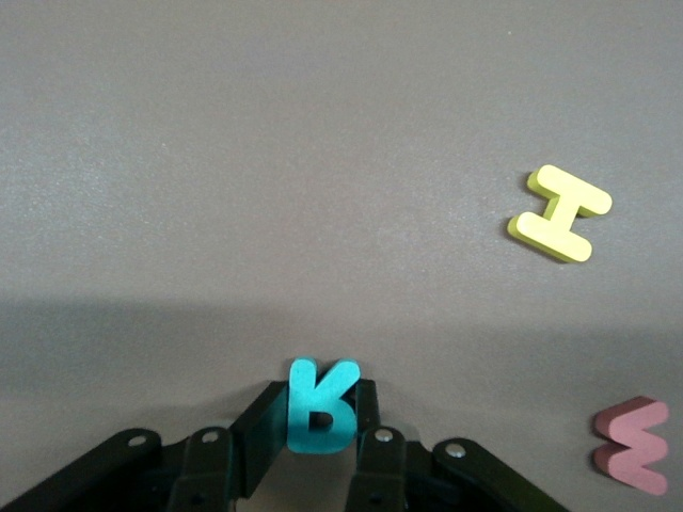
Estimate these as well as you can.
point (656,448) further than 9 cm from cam Yes
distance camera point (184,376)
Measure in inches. Around 6.0 in
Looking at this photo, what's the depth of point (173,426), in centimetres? Around 15.2 cm
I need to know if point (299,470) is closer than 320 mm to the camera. Yes
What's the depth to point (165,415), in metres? Around 0.152 m
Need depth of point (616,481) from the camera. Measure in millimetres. Around 163 mm
